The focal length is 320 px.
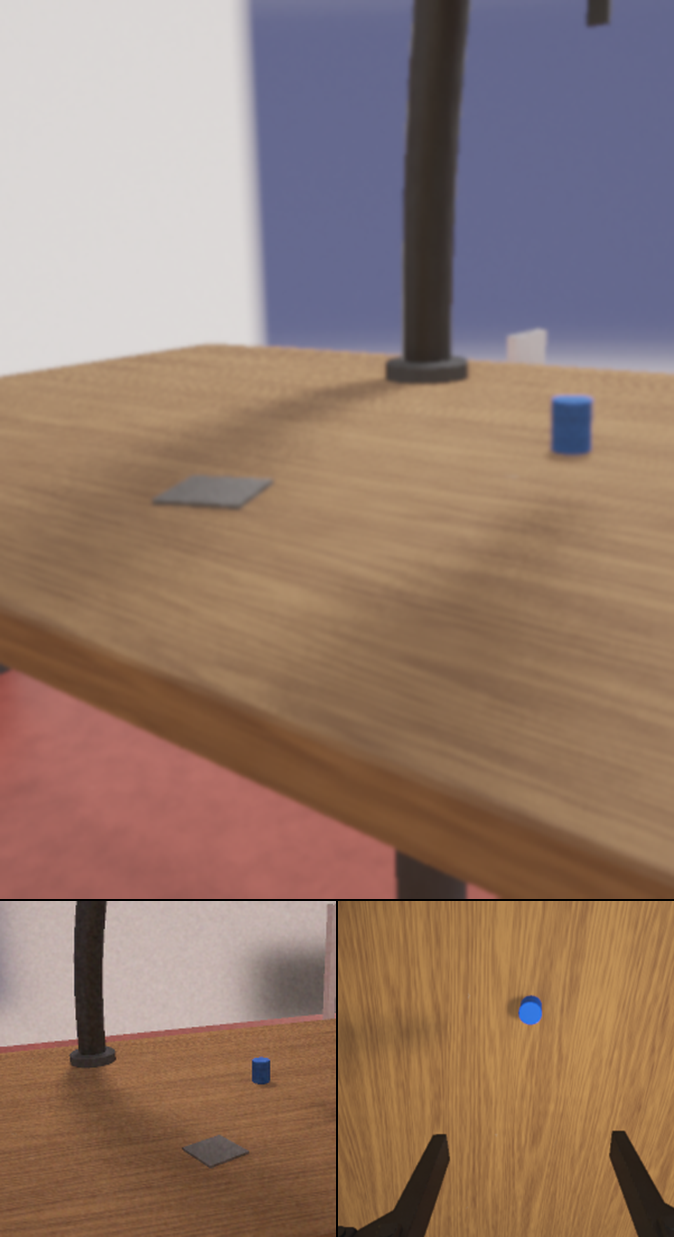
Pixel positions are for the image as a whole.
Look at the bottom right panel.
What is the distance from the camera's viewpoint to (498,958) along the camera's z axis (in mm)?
391

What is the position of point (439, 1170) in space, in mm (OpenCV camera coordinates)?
(-28, 43, 137)

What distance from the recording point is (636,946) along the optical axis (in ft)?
1.202

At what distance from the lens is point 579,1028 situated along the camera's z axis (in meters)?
0.417

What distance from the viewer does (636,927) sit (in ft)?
1.173

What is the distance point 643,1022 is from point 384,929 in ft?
1.123

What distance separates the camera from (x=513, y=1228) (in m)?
0.596

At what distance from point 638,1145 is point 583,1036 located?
0.209 m

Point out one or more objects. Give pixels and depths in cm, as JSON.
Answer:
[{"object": "cylinder", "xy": [530, 1010], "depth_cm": 37.6}]

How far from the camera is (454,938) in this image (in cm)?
38.8

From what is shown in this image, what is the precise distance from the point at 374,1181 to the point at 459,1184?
0.147 metres

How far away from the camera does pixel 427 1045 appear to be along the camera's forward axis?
453 mm

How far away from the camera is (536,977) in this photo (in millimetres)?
396

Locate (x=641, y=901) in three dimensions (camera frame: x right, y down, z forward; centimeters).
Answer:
(15.5, -19.1, 34.6)
